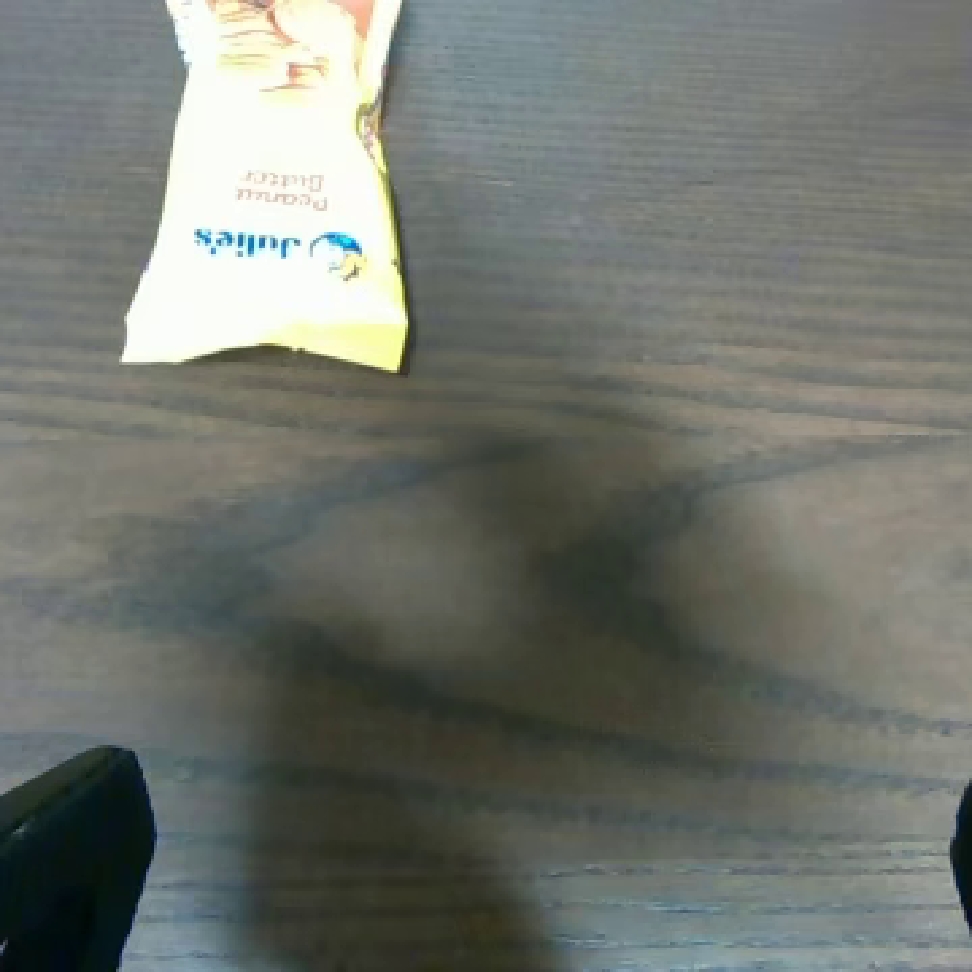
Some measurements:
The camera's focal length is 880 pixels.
Would the hand remain short of the yellow packet @ (274, 271) following a 200 mm forward move along its axis?
Options: No | Yes
No
How far must I translate sideways so my jaws align with the yellow packet @ (274, 271)?
Options: right: 64 mm | left: 64 mm
left: 64 mm
how much up/down does the arm need to go, in the end effector's frame, to face the yellow packet @ (274, 271) straight on
Options: down: 27 mm | up: 27 mm
up: 27 mm
